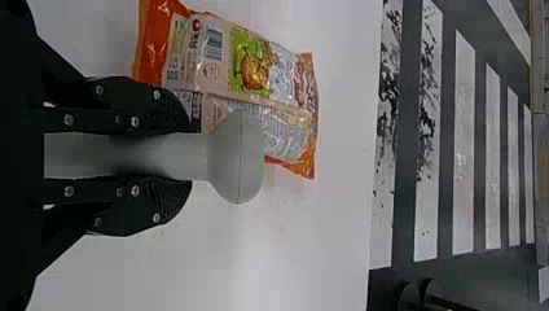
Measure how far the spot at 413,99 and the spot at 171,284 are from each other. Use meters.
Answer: 2.333
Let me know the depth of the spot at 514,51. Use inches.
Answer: 169.5
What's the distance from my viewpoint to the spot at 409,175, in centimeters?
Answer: 213.5
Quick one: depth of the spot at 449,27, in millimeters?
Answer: 2750
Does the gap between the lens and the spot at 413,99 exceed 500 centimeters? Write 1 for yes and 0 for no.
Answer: 0
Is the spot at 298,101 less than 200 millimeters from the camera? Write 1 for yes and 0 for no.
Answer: 0
